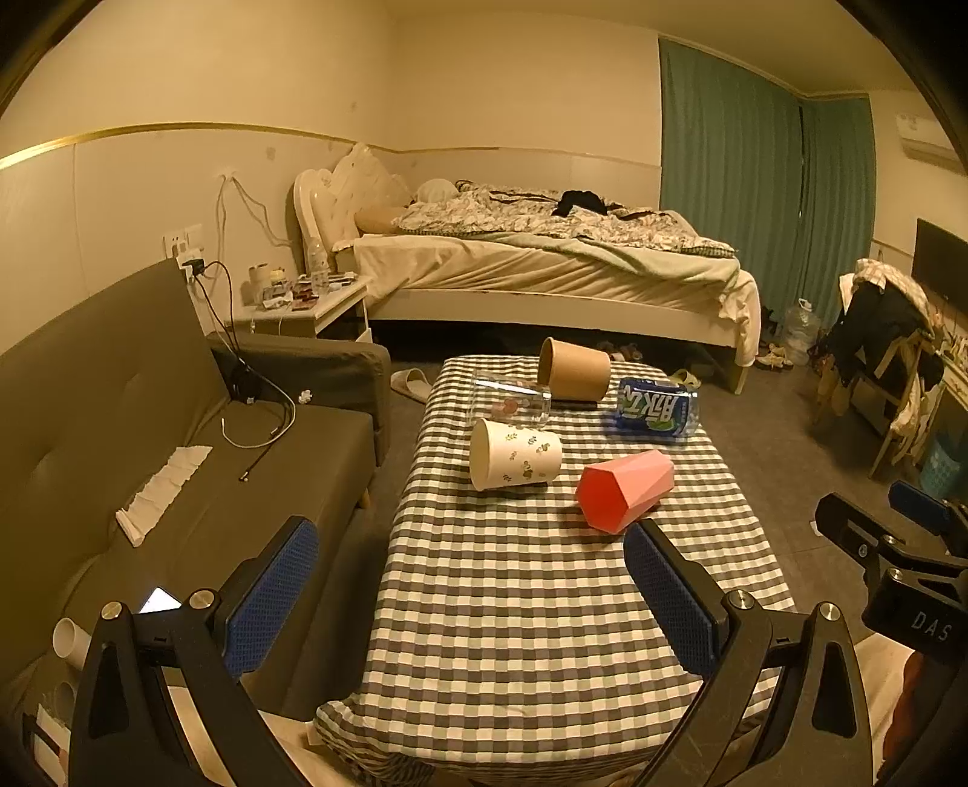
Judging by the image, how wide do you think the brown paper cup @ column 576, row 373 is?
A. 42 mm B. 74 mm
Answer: B. 74 mm
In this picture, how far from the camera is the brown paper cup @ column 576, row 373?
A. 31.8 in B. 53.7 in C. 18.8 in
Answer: C. 18.8 in
